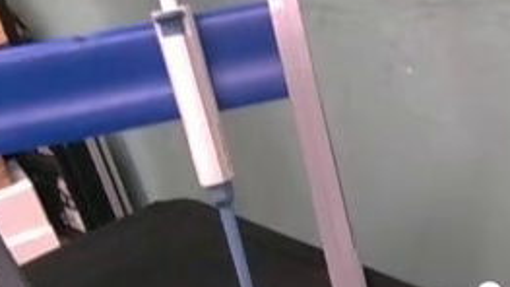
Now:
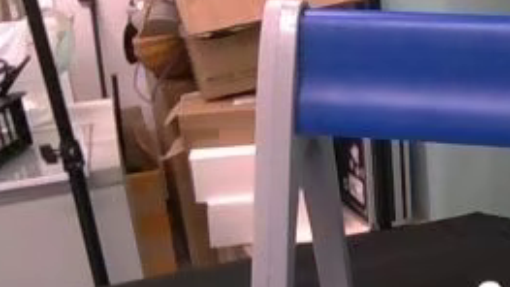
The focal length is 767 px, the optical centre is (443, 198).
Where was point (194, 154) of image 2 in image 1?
out of view
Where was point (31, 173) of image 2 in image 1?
out of view
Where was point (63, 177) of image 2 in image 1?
out of view
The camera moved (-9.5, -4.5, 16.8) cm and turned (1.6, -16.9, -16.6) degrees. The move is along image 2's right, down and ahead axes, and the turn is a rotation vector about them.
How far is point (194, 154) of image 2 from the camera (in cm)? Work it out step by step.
Match in image 1: out of view, so can't triangulate
Depth by eye ~ 164.7 cm
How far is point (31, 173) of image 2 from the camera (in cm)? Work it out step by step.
Match in image 1: out of view, so can't triangulate
Depth by eye ~ 111.8 cm
